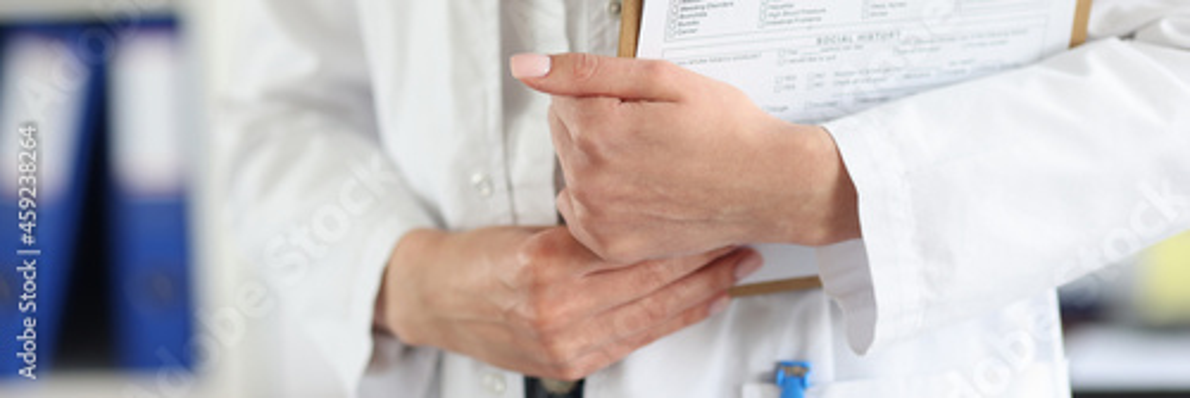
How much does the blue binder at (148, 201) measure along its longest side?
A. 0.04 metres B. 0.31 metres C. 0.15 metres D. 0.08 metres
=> B. 0.31 metres
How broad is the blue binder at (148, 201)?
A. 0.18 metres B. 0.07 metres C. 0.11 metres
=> B. 0.07 metres
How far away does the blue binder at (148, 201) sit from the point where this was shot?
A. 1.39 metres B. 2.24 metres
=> A. 1.39 metres
